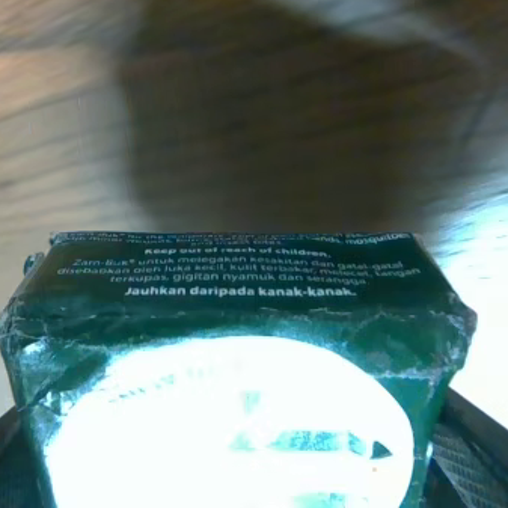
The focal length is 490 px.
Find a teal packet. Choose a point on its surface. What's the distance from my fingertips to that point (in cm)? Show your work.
Where the fingertips would meet: at (216, 414), depth ~ 9.5 cm
Teal packet: at (232, 362), depth ~ 6.0 cm
Ahead = object depth - fingertip depth = 6.0 - 9.5 = -3.5 cm
Right of the fingertips ~ 0.2 cm
Down from the fingertips ~ -1.9 cm
Distance = sqrt(ahead**2 + right**2 + down**2) = sqrt((-3.5)**2 + 0.2**2 + (-1.9)**2) = 4.0 cm
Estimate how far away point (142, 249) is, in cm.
7.3
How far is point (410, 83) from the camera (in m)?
0.08
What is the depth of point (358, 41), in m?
0.07
